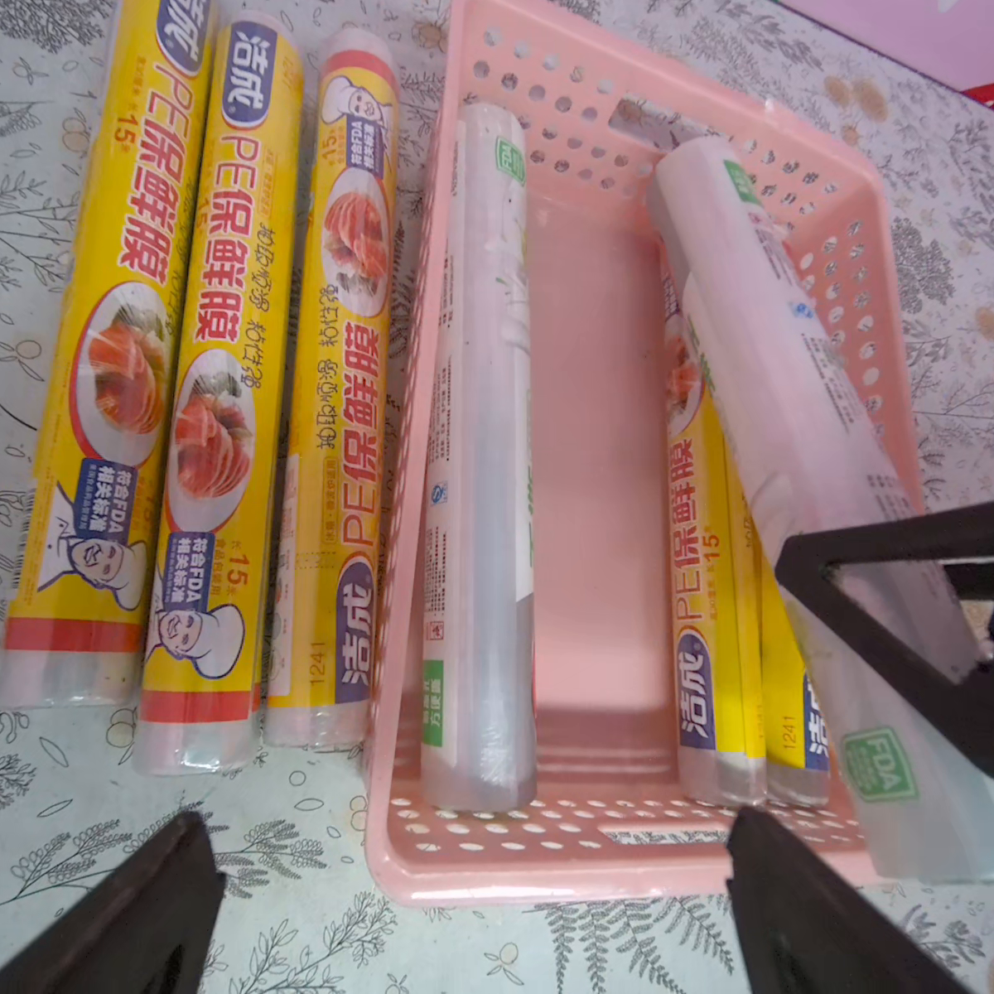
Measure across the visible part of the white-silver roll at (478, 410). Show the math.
Real size ≈ 29.4 cm
Opposite edges: (478, 103), (478, 813)
Size in the image = 813 - 103 = 710 px
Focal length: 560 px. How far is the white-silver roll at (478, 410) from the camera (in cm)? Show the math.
Distance from the camera = focal length · real size / size in the image = 560 · 29.4 / 710 = 23.2 cm
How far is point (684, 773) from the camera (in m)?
0.262
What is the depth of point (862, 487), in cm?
19.4
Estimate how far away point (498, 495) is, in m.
0.233
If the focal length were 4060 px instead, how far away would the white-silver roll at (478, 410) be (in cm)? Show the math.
Distance from the camera = focal length · real size / size in the image = 4060 · 29.4 / 710 = 168.1 cm
